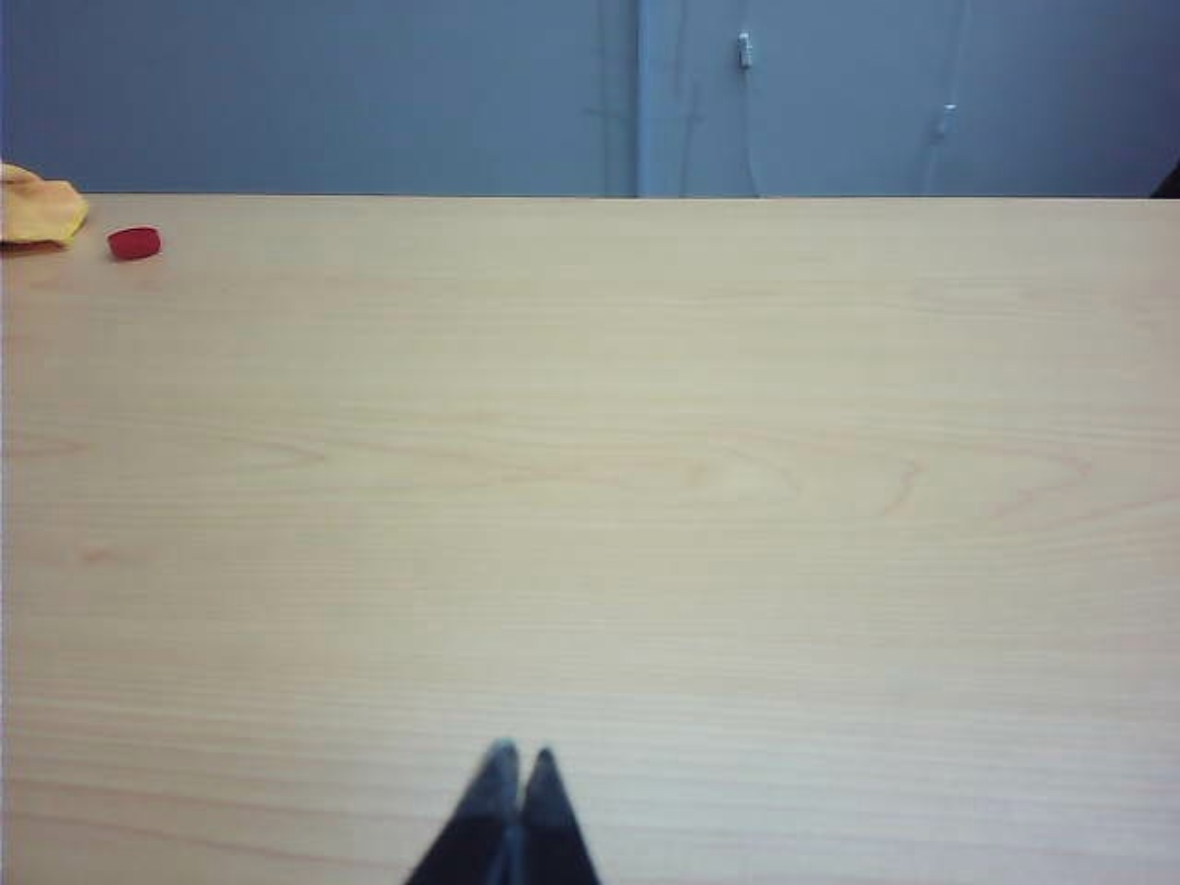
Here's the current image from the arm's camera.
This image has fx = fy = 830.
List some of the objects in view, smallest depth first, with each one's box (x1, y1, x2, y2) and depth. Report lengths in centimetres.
1. red bottle cap: [107, 227, 162, 260], 58.9 cm
2. yellow cloth: [2, 162, 88, 245], 61.9 cm

